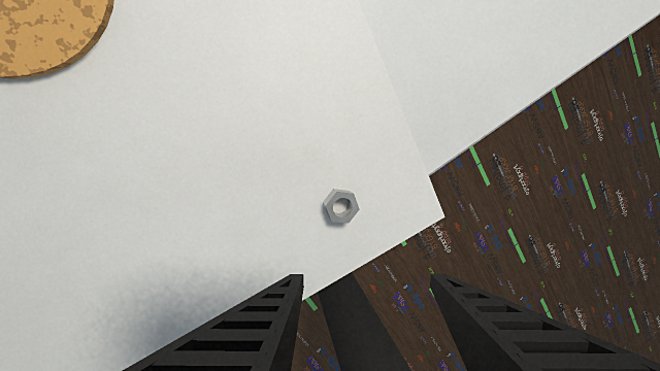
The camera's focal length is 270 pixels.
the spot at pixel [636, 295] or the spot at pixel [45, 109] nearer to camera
Looking at the spot at pixel [636, 295] and the spot at pixel [45, 109], the camera sits closer to the spot at pixel [45, 109].
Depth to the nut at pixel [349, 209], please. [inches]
The nut at pixel [349, 209] sits 5.7 inches from the camera.
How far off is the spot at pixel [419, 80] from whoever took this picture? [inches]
The camera's distance to the spot at pixel [419, 80] comes out to 5.7 inches.
